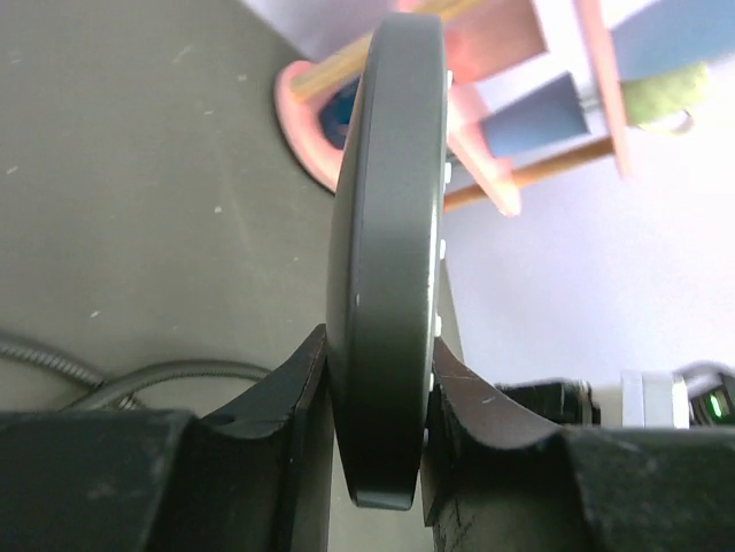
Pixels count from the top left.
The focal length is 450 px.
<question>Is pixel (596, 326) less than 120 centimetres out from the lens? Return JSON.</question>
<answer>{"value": true}</answer>
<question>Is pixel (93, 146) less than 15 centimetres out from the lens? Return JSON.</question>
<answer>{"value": false}</answer>
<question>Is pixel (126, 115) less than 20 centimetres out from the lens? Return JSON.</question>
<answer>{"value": false}</answer>
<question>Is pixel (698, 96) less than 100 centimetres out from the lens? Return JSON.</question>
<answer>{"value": true}</answer>
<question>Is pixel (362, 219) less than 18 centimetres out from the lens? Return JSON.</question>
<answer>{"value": true}</answer>
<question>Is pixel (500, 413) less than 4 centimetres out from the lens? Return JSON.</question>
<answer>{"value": false}</answer>
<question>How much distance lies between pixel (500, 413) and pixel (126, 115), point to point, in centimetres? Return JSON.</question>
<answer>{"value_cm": 40.7}</answer>
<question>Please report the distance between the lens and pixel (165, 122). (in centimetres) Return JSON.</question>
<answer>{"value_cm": 40.6}</answer>
